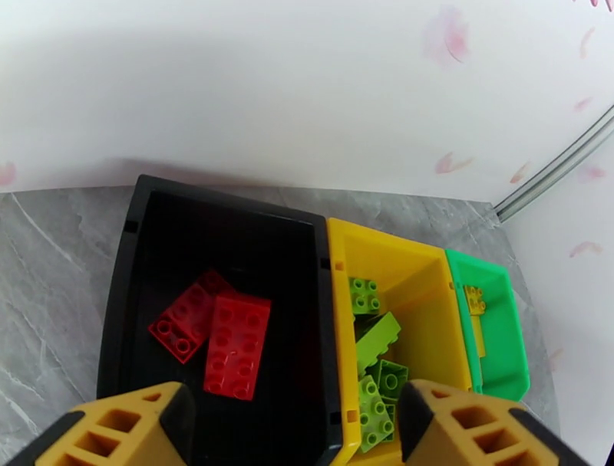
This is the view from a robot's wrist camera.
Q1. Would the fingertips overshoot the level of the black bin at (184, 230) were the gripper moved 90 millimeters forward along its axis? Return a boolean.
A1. false

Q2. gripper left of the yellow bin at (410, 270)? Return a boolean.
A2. true

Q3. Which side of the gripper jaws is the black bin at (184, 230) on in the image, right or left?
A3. left

